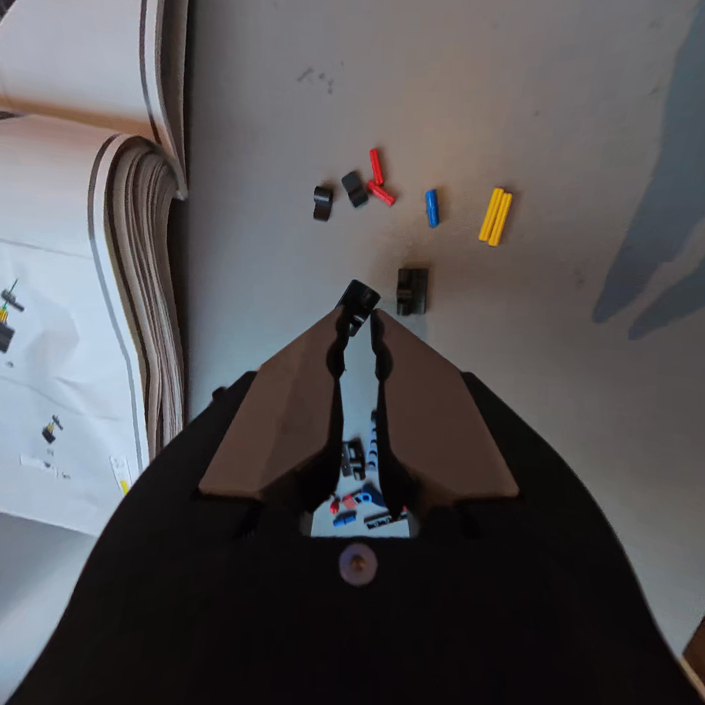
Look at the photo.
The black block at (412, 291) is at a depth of 16.4 cm.
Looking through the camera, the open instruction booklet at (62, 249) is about 13.0 cm away.
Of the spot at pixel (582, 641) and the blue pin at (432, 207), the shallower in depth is the spot at pixel (582, 641).
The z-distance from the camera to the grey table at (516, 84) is 13.4 cm.
